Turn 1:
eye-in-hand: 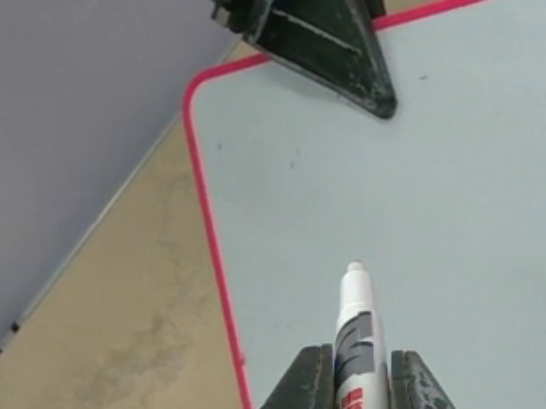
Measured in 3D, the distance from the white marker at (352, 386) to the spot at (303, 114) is 315 millimeters.
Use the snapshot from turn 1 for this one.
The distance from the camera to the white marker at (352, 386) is 123 millimeters.
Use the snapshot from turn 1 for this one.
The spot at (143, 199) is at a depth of 820 millimeters.
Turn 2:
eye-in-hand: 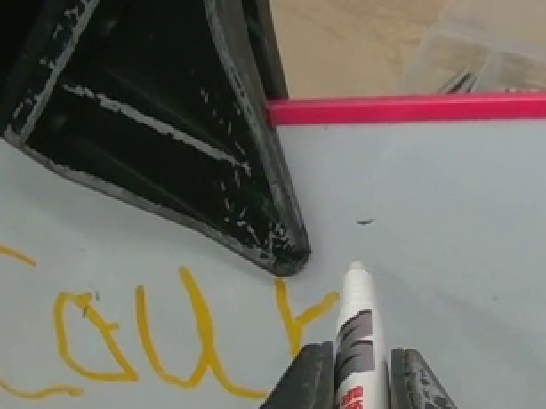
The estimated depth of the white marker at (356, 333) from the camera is 147 millimeters.
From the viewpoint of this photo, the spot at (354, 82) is 542 millimeters away.
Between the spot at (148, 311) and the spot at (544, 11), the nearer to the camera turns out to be the spot at (148, 311).
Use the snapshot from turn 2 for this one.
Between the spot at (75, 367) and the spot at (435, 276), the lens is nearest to the spot at (435, 276).
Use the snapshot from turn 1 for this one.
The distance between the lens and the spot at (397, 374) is 124 millimeters.
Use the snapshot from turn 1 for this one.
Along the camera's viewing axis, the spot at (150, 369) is 666 millimeters out.
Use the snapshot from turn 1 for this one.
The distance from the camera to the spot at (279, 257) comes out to 450 millimeters.
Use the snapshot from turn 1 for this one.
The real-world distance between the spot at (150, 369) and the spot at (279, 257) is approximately 264 millimeters.
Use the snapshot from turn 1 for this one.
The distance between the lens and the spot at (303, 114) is 428 millimeters.
